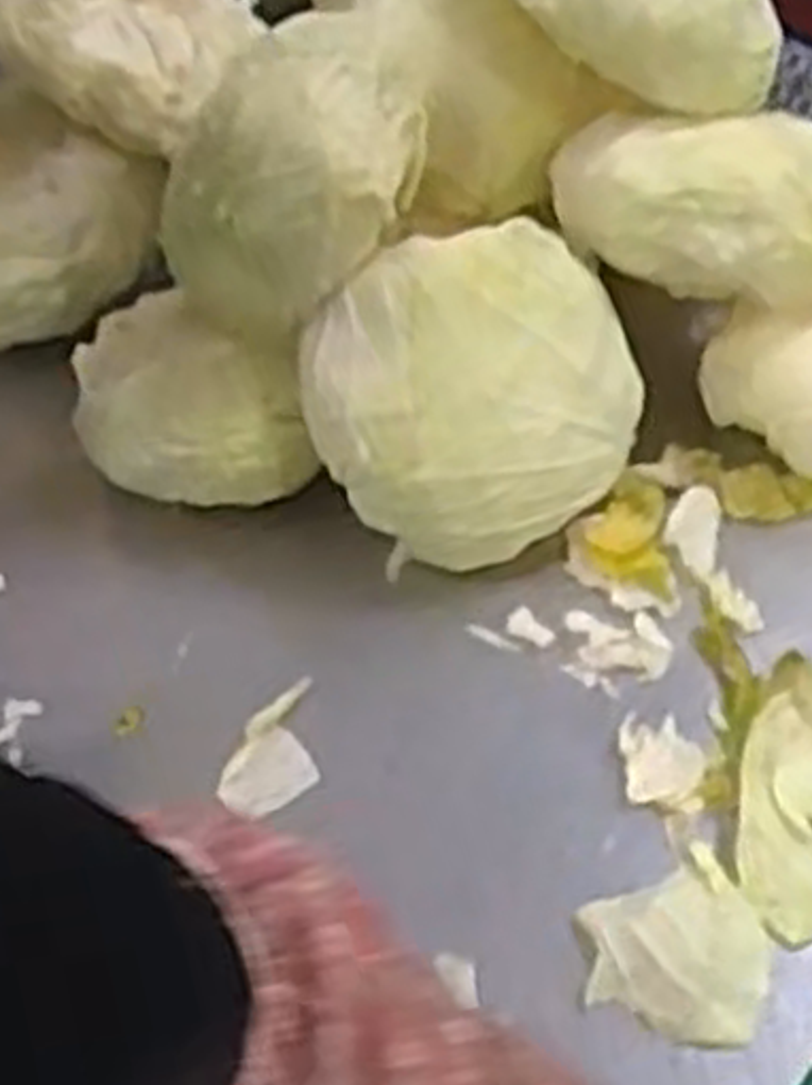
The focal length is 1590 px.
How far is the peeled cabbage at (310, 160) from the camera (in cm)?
74.1
